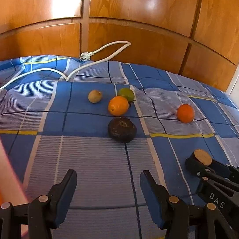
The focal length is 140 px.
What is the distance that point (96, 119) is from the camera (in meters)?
0.23

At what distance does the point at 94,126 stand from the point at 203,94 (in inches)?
15.82

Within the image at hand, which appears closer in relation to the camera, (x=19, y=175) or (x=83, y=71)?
(x=19, y=175)

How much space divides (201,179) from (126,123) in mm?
131

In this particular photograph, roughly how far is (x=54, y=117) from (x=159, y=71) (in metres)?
0.36

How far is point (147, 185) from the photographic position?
9.1cm

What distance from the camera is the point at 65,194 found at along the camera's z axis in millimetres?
75

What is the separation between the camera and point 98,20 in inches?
13.35

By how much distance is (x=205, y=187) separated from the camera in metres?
0.10

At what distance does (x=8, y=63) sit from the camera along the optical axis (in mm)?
312

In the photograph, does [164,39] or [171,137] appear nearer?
[171,137]

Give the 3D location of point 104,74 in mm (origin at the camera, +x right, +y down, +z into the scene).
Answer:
(-41, -126, 357)

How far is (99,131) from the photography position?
0.20 meters

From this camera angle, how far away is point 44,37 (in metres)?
0.33

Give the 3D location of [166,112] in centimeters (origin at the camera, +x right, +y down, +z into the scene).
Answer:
(10.0, -1.7, 27.6)

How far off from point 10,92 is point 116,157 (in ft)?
0.95

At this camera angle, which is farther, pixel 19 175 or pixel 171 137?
pixel 171 137
